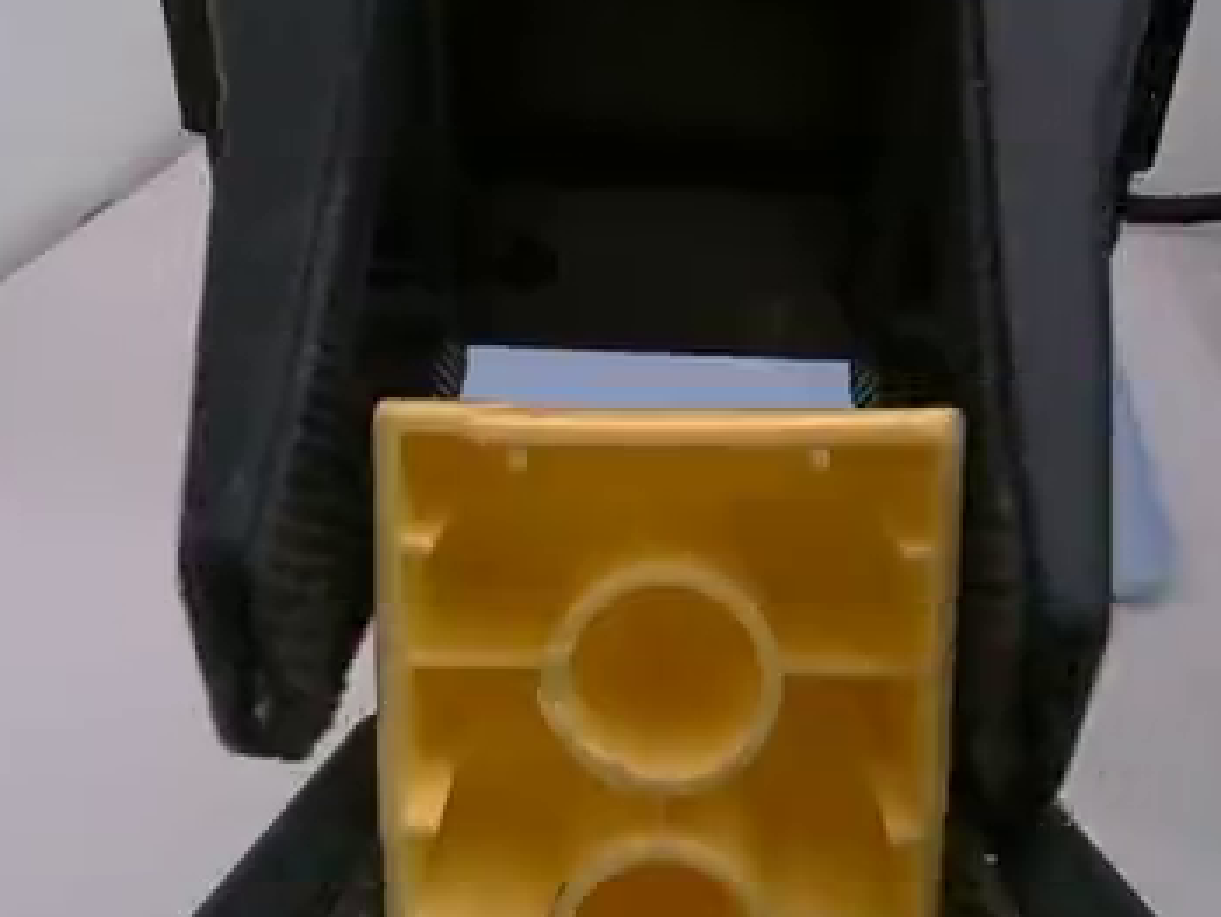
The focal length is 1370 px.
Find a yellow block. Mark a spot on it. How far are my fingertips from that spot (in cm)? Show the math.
Where the fingertips would meet: at (661, 776), depth ≈ 9.5 cm
Yellow block: at (664, 737), depth ≈ 7.2 cm
Ahead = object depth - fingertip depth = 7.2 - 9.5 = -2.3 cm
Right of the fingertips ≈ 0.0 cm
Down from the fingertips ≈ -1.0 cm
Total distance = √(ahead² + right² + down²) = √((-2.3)² + 0.0² + (-1.0)²) = 2.5 cm
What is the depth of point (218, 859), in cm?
39.1
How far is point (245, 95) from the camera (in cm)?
8.2
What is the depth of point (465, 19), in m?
0.13
